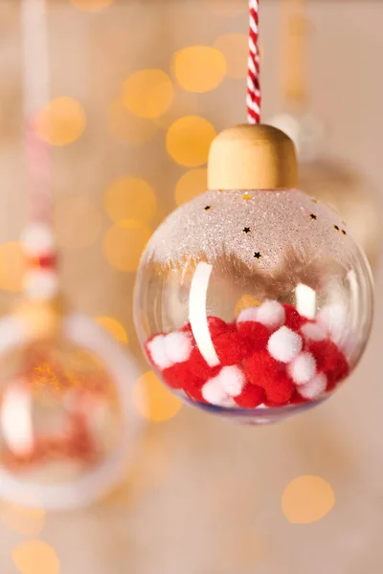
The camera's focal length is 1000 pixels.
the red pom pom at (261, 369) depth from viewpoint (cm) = 33.1
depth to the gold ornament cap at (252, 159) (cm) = 34.7
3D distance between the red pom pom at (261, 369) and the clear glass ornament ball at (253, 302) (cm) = 2.2
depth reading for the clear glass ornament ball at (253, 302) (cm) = 33.1
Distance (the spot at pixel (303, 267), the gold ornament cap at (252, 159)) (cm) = 4.3
